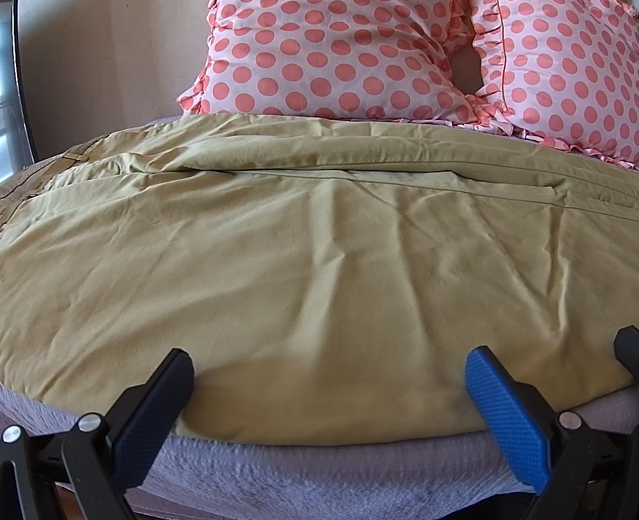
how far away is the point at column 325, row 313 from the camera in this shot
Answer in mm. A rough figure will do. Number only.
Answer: 137
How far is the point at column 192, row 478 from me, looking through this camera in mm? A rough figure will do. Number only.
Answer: 93
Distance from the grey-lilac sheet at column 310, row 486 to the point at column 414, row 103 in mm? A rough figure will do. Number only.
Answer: 459
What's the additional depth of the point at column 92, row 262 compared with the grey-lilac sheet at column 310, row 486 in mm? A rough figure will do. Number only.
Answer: 77
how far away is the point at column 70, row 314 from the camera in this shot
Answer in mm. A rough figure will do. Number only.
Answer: 131
